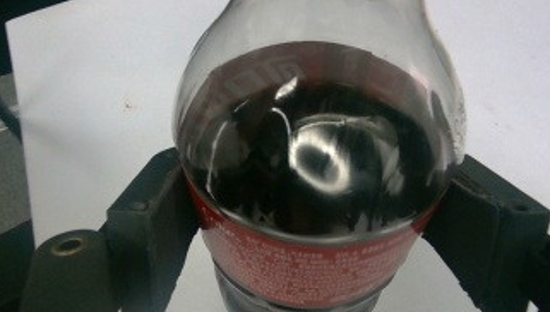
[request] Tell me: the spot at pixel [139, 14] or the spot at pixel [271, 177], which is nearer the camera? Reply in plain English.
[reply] The spot at pixel [271, 177] is closer.
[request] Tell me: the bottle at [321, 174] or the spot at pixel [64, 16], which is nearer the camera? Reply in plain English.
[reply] The bottle at [321, 174] is closer.
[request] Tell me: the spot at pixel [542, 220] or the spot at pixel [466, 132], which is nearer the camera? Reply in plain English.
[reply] The spot at pixel [542, 220] is closer.
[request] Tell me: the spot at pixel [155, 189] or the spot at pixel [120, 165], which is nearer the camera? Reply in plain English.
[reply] The spot at pixel [155, 189] is closer.
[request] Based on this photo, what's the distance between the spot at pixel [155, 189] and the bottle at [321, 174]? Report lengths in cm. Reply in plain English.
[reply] They're about 3 cm apart.
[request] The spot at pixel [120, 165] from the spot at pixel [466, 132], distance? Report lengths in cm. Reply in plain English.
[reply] Best guess: 24 cm.
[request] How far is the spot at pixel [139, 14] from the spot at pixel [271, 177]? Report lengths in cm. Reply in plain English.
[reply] Close to 36 cm.
